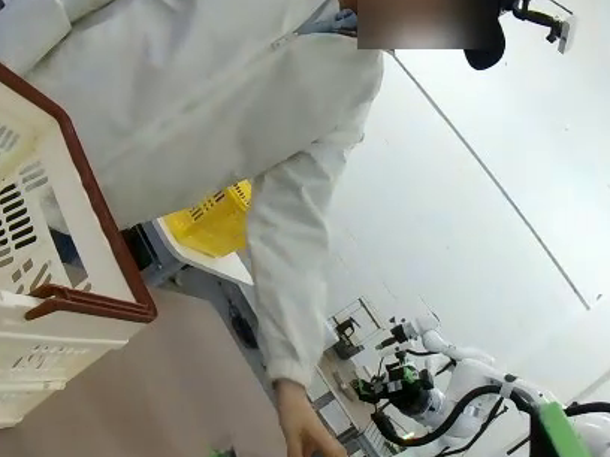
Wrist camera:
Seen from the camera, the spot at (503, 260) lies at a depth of 4192 mm.
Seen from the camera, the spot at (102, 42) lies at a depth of 698 mm.
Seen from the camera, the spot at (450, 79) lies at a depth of 4407 mm.
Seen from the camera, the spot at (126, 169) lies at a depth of 790 mm.
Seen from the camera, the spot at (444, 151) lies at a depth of 4392 mm.
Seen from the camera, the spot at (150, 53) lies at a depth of 716 mm.
